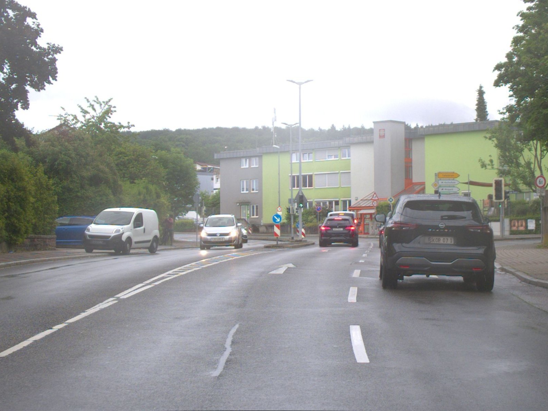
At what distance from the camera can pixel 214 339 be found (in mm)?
11982

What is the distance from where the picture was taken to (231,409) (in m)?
8.26

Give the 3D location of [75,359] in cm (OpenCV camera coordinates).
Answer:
(-180, 138, 1061)

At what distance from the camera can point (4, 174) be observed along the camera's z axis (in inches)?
1451

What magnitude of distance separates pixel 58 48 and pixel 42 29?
96 centimetres

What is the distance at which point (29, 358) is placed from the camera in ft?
35.3

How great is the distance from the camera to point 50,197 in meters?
43.5

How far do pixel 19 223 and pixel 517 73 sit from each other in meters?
22.3

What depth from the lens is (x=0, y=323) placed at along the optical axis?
13643 mm

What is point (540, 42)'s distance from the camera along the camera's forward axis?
49.5 m

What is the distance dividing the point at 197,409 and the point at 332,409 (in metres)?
0.96

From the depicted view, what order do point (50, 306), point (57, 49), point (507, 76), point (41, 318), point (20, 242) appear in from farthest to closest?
point (507, 76), point (20, 242), point (57, 49), point (50, 306), point (41, 318)

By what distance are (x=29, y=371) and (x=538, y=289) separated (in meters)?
12.7

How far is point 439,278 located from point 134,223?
25525mm

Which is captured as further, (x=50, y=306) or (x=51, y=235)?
(x=51, y=235)

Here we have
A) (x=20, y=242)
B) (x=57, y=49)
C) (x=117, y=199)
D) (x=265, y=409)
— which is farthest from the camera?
(x=117, y=199)

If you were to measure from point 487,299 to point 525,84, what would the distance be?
102 ft

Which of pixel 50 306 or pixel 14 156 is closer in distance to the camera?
pixel 50 306

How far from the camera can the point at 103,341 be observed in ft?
39.4

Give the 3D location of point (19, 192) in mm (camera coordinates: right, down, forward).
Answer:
(-8300, -400, 38183)

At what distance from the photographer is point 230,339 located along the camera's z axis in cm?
1216

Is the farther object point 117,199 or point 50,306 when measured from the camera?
point 117,199

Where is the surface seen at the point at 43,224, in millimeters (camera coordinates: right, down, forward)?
(-8100, 652, 41129)
